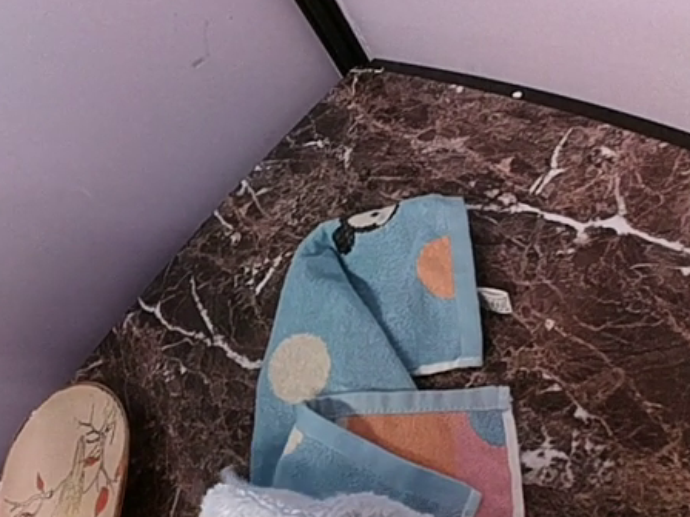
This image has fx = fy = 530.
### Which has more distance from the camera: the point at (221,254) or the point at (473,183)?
the point at (221,254)

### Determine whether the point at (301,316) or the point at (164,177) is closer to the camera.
the point at (301,316)

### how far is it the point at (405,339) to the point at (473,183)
14.3 cm

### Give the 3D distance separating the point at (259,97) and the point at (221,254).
20.2 cm

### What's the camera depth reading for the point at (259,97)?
57.4 cm

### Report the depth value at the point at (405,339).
32.2 cm

